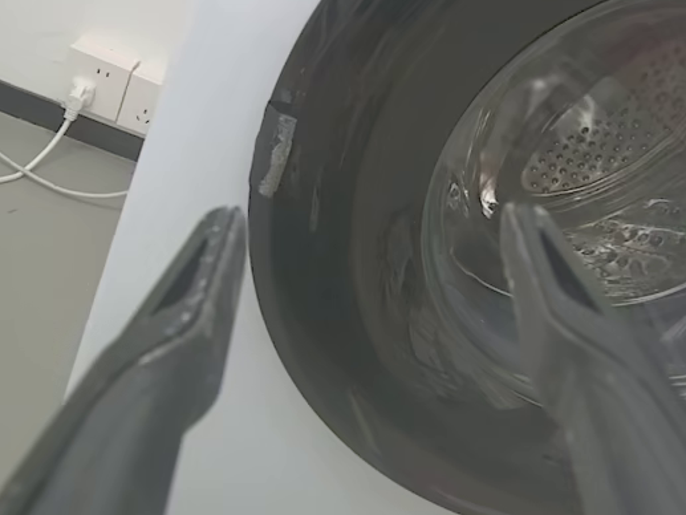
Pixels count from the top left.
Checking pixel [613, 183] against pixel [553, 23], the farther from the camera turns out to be pixel [613, 183].
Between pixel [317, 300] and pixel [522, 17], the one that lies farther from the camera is pixel [317, 300].
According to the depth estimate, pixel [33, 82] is 105.1 centimeters from the camera.
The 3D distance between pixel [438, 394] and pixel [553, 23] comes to 25.5 centimeters.
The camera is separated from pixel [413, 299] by 42.4 centimeters.
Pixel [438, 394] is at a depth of 45.2 centimeters.
